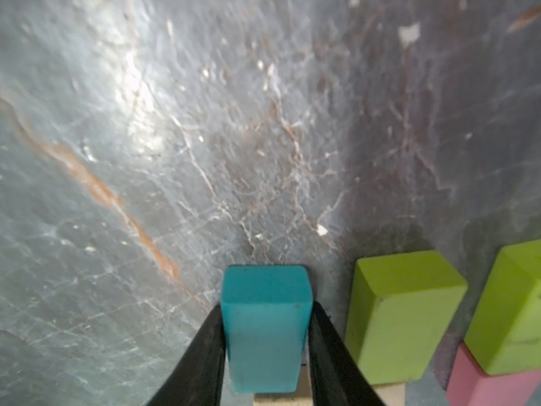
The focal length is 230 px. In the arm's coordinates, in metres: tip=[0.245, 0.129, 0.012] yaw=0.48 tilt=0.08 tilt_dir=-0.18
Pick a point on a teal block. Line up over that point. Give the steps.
Teal block: pixel (264, 337)
Going straight down, the gripper lands at: (265, 326)
Error right in the image ≈ -0.001 m
Error up in the image ≈ 0.009 m (measured parallel to the ground, though from here the point appears below the landing spot)
Image right, in the arm's axes = (cos(yaw), sin(yaw)) = (cos(0.48), sin(0.48)) = (0.887, 0.462)
Image up, in the arm's axes = (-sin(yaw), cos(yaw)) = (-0.462, 0.887)
Move = error right × image right + error up × image up = -0.001 × (0.887, 0.462) + 0.009 × (-0.462, 0.887) = (-0.005, 0.008) m
Goal = tip + move = (0.245, 0.129) + (-0.005, 0.008) = (0.240, 0.137) m
Distance to move = √((-0.005)² + 0.008²) = 0.009 m
Lined up to begin with (within 0.02 m)? 0.009 < 0.02, so yes
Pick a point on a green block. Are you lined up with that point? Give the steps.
Green block: pixel (401, 317)
Going straight down, the gripper lands at: (265, 326)
Error right in the image ≈ 0.044 m
Error up in the image ≈ 0.022 m
Image right, in the arm's axes = (cos(yaw), sin(yaw)) = (cos(0.48), sin(0.48)) = (0.887, 0.462)
Image up, in the arm's axes = (-sin(yaw), cos(yaw)) = (-0.462, 0.887)
Move = error right × image right + error up × image up = 0.044 × (0.887, 0.462) + 0.022 × (-0.462, 0.887) = (0.029, 0.040) m
Goal = tip + move = (0.245, 0.129) + (0.029, 0.040) = (0.274, 0.169) m
Distance to move = √(0.029² + 0.040²) = 0.049 m
Lined up (within 0.02 m)? 0.049 ≥ 0.02, so no
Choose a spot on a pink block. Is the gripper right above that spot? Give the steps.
Pink block: pixel (493, 382)
Going straight down, the gripper lands at: (265, 326)
Error right in the image ≈ 0.104 m
Error up in the image ≈ -0.029 m
Image right, in the arm's axes = (cos(yaw), sin(yaw)) = (cos(0.48), sin(0.48)) = (0.887, 0.462)
Image up, in the arm's axes = (-sin(yaw), cos(yaw)) = (-0.462, 0.887)
Move = error right × image right + error up × image up = 0.104 × (0.887, 0.462) + (-0.029) × (-0.462, 0.887) = (0.106, 0.022) m
Goal = tip + move = (0.245, 0.129) + (0.106, 0.022) = (0.351, 0.151) m
Distance to move = √(0.106² + 0.022²) = 0.108 m
Lined up (within 0.02 m)? 0.108 ≥ 0.02, so no
